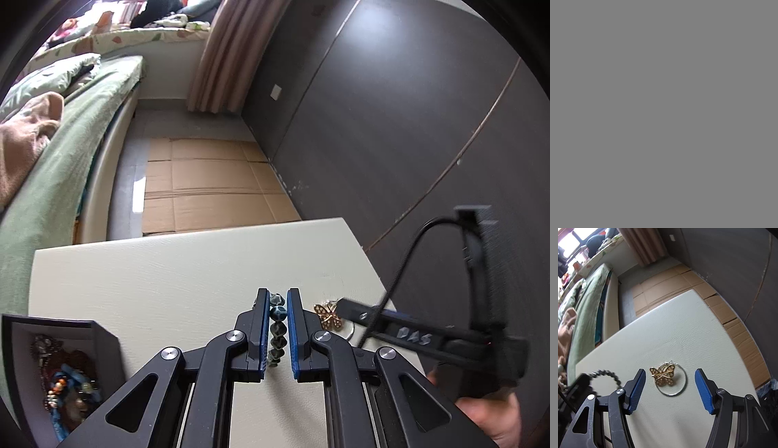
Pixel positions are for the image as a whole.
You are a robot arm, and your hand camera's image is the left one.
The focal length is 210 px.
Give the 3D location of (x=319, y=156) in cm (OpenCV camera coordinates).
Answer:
(18.4, -35.2, 83.1)

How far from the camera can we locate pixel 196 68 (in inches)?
38.18

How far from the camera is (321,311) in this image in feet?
0.70

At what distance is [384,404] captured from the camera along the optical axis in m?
0.04

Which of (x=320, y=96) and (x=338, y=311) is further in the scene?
(x=320, y=96)

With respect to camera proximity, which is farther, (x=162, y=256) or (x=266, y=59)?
(x=266, y=59)

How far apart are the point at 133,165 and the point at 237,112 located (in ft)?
3.12

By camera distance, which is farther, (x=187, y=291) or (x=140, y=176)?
(x=140, y=176)

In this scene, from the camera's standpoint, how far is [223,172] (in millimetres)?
990

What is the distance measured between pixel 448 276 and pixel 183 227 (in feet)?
2.90

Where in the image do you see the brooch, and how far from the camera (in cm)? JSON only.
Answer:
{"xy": [328, 316], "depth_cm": 21.3}

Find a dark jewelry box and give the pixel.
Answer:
(20, 331)

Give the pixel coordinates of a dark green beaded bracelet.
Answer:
[278, 331]

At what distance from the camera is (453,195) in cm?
40.7

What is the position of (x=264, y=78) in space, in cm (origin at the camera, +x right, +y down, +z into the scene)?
(-7.5, -106.9, 111.6)

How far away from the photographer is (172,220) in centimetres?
72.8

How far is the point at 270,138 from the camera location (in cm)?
114.4

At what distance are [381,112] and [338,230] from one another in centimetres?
53.8

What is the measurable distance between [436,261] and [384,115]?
1.588ft

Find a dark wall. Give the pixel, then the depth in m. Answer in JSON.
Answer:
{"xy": [395, 120], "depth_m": 0.513}

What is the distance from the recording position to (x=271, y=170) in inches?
45.18

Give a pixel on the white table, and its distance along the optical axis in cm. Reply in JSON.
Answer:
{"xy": [172, 286], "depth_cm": 17.8}
